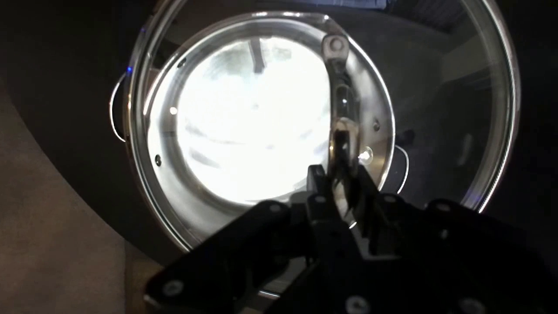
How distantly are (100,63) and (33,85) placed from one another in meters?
0.08

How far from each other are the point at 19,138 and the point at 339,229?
4.402ft

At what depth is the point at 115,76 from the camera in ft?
1.25

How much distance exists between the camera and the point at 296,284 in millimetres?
87

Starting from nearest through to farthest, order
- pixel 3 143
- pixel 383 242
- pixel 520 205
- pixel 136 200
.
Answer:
pixel 383 242, pixel 136 200, pixel 520 205, pixel 3 143

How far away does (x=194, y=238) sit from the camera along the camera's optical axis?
21.2 cm

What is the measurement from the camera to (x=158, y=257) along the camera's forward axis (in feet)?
1.51

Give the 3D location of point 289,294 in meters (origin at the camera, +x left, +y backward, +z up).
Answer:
(-0.002, -0.084, -0.036)

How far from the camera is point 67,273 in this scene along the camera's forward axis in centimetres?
126.2

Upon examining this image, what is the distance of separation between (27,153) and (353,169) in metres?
1.31

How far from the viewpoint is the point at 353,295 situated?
0.235 ft

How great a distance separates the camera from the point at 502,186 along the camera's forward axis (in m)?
0.50

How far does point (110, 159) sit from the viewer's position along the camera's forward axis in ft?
1.34

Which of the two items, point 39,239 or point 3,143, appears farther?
point 39,239

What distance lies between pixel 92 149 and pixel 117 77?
9.7cm

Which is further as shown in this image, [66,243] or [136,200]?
[66,243]

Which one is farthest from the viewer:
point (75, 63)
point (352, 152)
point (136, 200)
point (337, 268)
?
point (136, 200)

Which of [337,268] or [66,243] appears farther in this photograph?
[66,243]

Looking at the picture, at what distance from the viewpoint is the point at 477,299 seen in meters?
0.07

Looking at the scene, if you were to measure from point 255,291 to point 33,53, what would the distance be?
402 millimetres

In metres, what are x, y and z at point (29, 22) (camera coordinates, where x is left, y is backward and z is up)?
(0.276, -0.352, 0.148)

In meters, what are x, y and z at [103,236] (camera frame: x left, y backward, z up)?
(0.680, -1.232, -0.301)

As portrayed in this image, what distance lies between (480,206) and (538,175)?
16.34 inches
